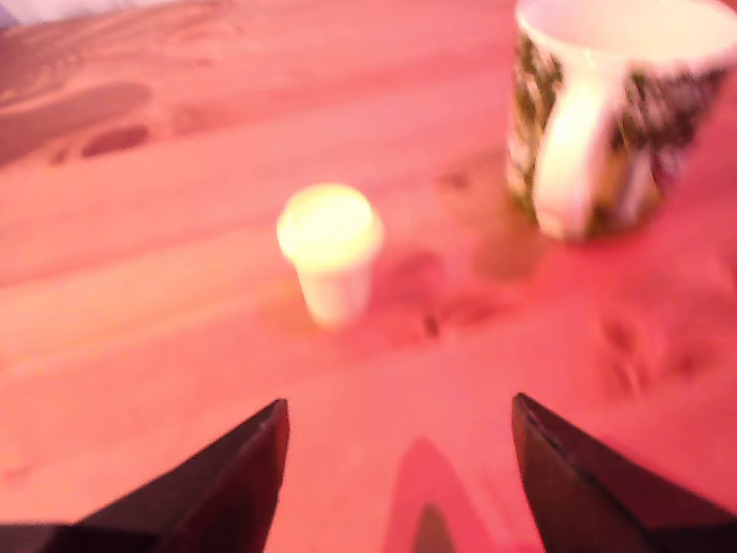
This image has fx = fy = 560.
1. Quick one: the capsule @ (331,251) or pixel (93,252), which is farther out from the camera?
Pixel (93,252).
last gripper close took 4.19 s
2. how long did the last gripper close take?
4.19 s
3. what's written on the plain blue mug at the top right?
The mug isn't plain blue, it's white with a dark leafy-looking pattern, and I can't see any writing on it.
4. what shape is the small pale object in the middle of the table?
It's like a little tapered cup, with a wide round top and a narrower base.
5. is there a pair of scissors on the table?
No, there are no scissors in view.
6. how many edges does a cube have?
A cube has 12 edges.
